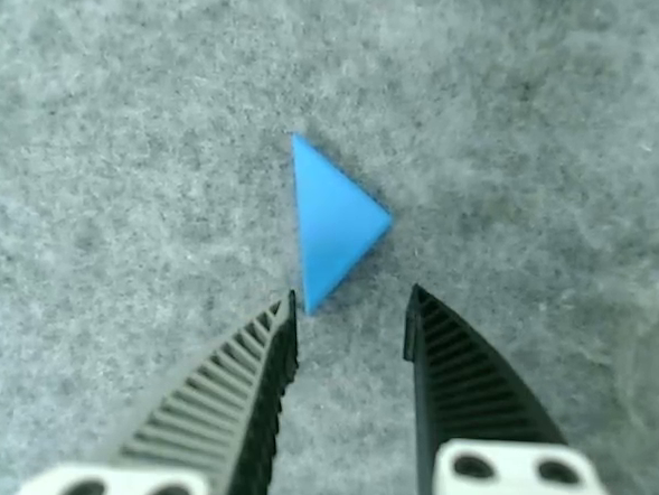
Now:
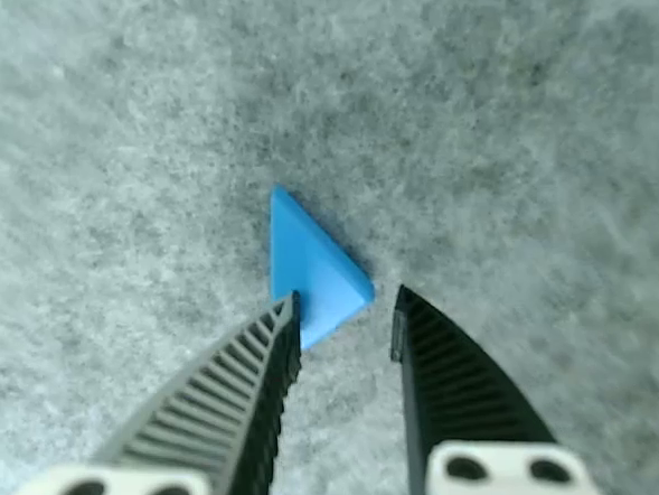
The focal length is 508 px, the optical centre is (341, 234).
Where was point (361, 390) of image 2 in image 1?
[338, 355]
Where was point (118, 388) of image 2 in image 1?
[109, 300]
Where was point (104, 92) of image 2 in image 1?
[202, 32]
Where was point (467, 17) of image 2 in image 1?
[478, 38]
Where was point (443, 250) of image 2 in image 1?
[436, 221]
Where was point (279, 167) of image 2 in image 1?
[316, 119]
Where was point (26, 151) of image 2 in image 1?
[124, 62]
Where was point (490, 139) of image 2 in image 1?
[486, 132]
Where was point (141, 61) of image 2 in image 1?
[237, 16]
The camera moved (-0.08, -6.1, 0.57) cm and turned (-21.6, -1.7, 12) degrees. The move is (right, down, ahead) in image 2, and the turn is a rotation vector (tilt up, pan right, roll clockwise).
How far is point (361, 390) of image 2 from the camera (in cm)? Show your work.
Match in image 1: (338, 355)
Lens distortion: small
With the camera's turn undone = (338, 355) rotated by (21.6, 1.7, -12) degrees = (358, 159)
Disparity in y = 159 - 390 = -231 px
Pixels from centre = 159 - 234 = -75 px
Depth = (focal length * move down - pixels from centre * move ahead) / disparity = (508 * (-6.1) - (-75) * 0.57) / (-231) = (-3098.8 - (-42.75)) / (-231) = -3056.05 / (-231) = 13.2 cm
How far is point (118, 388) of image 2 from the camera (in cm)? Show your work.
Match in image 1: (109, 300)
Lens distortion: small
With the camera's turn undone = (109, 300) rotated by (21.6, 1.7, -12) degrees = (124, 153)
Disparity in y = 153 - 388 = -235 px
Pixels from centre = 153 - 234 = -81 px
Depth = (focal length * move down - pixels from centre * move ahead) / disparity = (508 * (-6.1) - (-81) * 0.57) / (-235) = (-3098.8 - (-46.17)) / (-235) = -3052.63 / (-235) = 13.0 cm
